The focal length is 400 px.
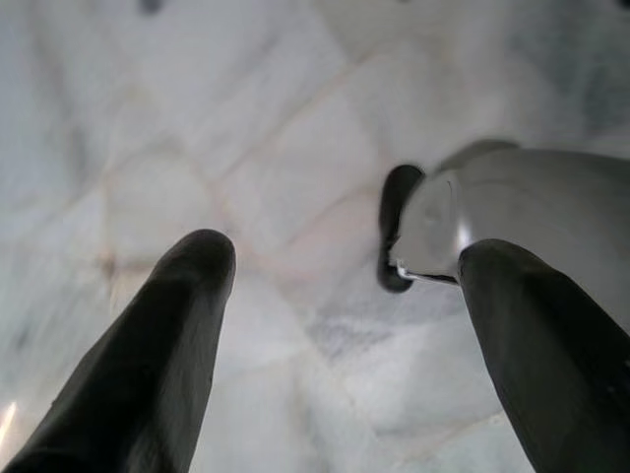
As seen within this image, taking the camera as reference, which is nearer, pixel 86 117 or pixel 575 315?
pixel 575 315

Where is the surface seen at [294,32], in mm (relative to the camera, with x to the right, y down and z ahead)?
(-34, -301, 599)

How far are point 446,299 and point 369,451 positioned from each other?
287mm

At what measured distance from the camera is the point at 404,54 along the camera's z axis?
1.949ft

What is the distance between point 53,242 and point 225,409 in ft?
1.30

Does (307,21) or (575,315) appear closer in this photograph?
(575,315)

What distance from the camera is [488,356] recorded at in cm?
8.9

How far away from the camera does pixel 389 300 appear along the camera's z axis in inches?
24.89

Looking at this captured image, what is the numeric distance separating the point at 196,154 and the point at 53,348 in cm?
41.9

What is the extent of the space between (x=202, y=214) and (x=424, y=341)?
40.6cm

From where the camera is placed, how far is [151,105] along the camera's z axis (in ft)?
2.04

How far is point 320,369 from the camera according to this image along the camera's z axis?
655mm

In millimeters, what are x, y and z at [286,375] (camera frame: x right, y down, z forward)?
(-51, 233, 660)

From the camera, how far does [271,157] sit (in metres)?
0.62

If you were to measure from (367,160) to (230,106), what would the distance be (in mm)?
225

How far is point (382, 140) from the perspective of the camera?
1.993ft

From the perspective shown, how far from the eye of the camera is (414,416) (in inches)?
25.77

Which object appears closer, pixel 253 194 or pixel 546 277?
pixel 546 277

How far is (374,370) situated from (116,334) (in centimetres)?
63.3

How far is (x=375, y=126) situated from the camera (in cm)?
60.6

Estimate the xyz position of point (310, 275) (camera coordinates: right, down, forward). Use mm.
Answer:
(-12, 66, 637)
